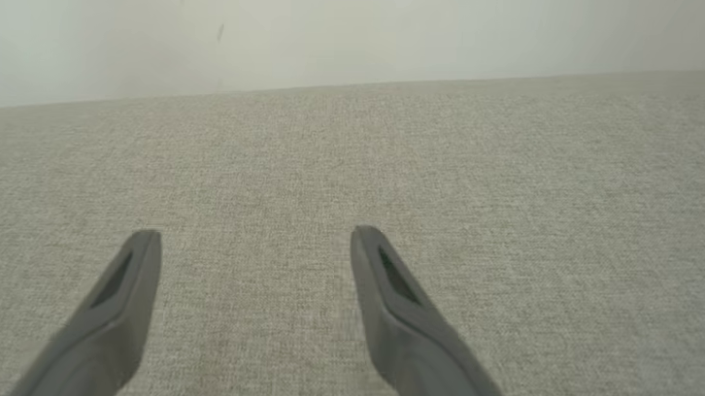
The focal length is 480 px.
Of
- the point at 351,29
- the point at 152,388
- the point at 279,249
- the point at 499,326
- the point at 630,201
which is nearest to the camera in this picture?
the point at 152,388

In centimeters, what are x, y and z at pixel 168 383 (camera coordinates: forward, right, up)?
(13.5, -5.6, -5.7)

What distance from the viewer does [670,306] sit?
0.166 metres

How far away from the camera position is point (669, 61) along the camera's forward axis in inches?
19.25

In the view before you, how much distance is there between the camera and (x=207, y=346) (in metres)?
0.146

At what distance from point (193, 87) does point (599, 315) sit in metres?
0.439

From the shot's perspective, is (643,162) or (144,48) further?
(144,48)

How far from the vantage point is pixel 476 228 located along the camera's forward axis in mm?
195

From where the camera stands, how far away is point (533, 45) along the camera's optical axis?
47.9 cm

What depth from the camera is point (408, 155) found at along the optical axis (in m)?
0.242

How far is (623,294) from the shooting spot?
170 mm

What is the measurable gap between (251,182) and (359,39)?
29.3 cm

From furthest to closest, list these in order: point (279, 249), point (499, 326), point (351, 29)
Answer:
point (351, 29) > point (279, 249) > point (499, 326)

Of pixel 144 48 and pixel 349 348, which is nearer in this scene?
pixel 349 348

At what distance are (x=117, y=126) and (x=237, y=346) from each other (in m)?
0.201

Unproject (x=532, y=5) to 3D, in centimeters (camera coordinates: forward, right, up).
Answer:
(45.9, 15.7, 17.0)

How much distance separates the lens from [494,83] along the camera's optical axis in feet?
1.102

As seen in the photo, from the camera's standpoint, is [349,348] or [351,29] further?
[351,29]

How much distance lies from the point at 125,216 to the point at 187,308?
0.067 meters

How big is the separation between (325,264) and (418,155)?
9.0 cm

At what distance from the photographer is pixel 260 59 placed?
47.7 cm

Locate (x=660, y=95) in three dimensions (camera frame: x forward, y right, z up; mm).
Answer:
(310, 179, 60)

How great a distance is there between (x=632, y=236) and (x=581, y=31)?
339 mm
